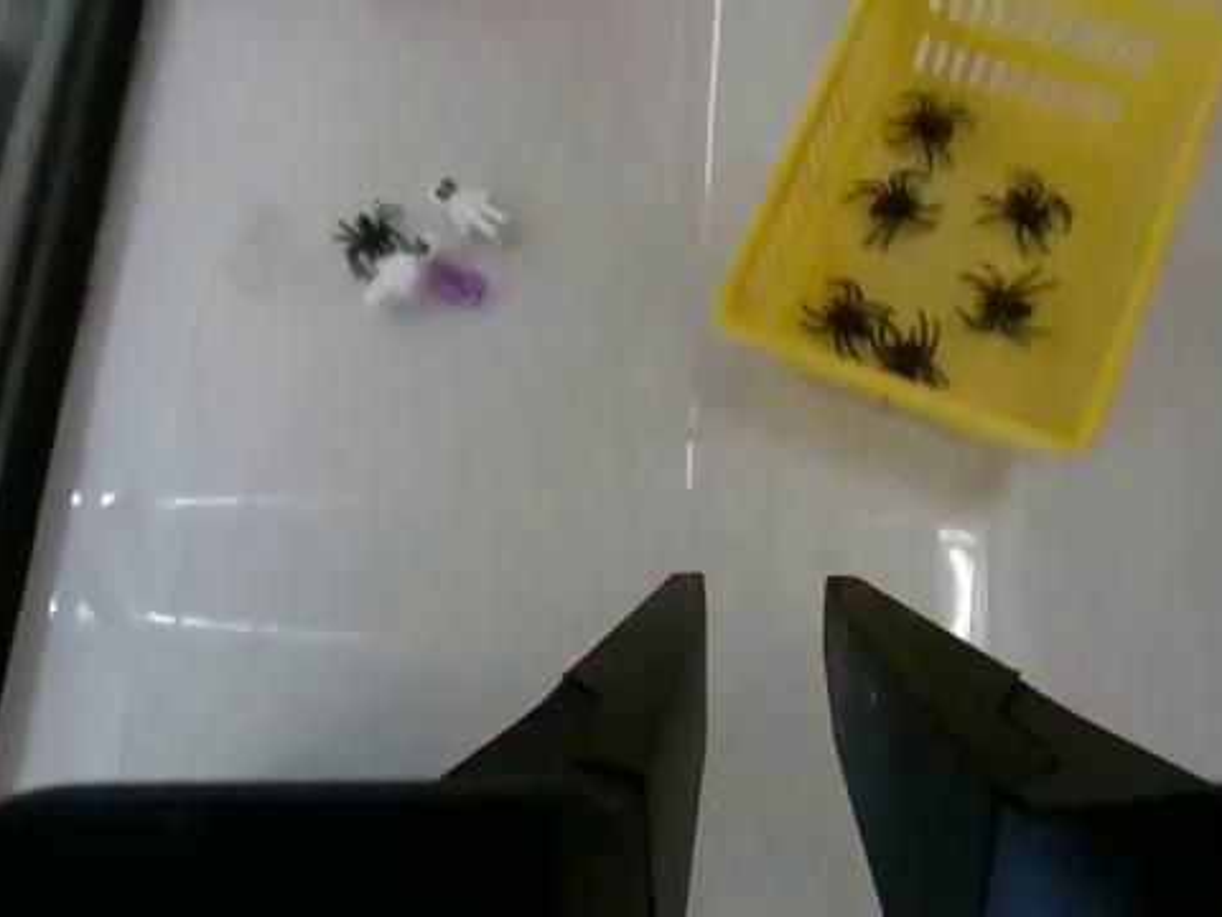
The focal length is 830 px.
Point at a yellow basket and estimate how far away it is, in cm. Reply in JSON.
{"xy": [1083, 77], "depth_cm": 28.0}
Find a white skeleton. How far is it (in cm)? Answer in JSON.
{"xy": [467, 202], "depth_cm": 31.5}
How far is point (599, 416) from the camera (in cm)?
29.8
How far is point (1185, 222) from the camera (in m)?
0.29
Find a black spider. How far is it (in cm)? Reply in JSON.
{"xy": [1032, 207], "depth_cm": 29.3}
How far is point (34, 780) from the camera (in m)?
0.29
